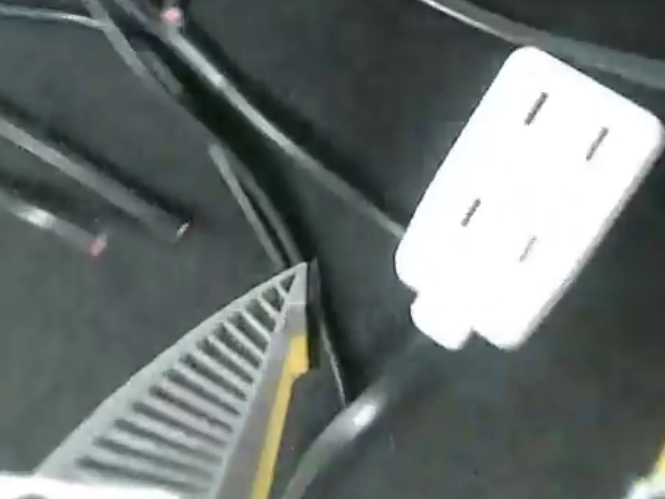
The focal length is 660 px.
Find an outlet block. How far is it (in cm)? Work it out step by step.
Position in the image: (528, 208)
Endpoints: (436, 340), (598, 83)
Apparent span = √((598 − 436)² + (340 − 83)²) = 304 px
Actual span ≈ 6.1 cm
Depth = focal length × actual span ÷ apparent span = 660 × 6.1 ÷ 304 = 13.2 cm
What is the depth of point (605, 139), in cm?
12.6
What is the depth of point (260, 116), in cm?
15.3
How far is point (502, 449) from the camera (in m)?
0.14
